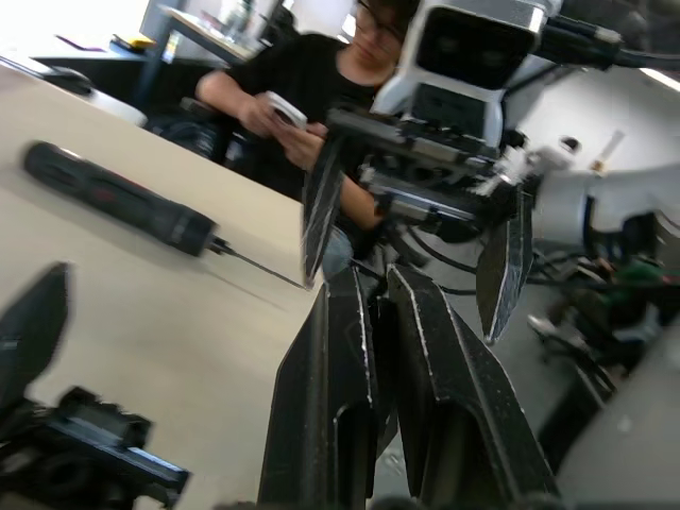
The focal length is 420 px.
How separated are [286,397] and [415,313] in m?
0.025

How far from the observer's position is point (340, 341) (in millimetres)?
66

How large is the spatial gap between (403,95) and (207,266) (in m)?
0.279

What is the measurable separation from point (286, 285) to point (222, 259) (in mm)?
69

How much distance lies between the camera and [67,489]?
140 millimetres

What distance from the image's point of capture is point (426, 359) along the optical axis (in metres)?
0.063

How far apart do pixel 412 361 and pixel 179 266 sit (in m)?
0.352

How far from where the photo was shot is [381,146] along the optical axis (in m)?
0.177

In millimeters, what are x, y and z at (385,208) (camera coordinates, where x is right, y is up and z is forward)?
(21, 21, 196)

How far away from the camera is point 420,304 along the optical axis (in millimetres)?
73

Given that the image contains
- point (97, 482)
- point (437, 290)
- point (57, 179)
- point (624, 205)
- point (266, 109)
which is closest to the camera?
point (437, 290)

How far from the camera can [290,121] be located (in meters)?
0.879

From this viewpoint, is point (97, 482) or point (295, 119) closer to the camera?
point (97, 482)

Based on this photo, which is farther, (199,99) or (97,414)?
(199,99)

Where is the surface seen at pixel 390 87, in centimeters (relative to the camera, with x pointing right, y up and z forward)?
(2.2, 7.4, 18.8)

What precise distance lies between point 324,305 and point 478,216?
0.130m

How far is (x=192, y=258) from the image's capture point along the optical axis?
15.65 inches

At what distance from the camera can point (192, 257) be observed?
0.399 metres

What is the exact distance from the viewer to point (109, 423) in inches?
6.30

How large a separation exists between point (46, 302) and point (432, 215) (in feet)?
0.487

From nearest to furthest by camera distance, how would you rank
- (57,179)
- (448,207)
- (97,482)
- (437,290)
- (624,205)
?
(437,290) < (97,482) < (448,207) < (624,205) < (57,179)

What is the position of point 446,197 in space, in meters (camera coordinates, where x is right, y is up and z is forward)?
(0.048, 0.025, 0.188)

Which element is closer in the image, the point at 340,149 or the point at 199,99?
the point at 340,149
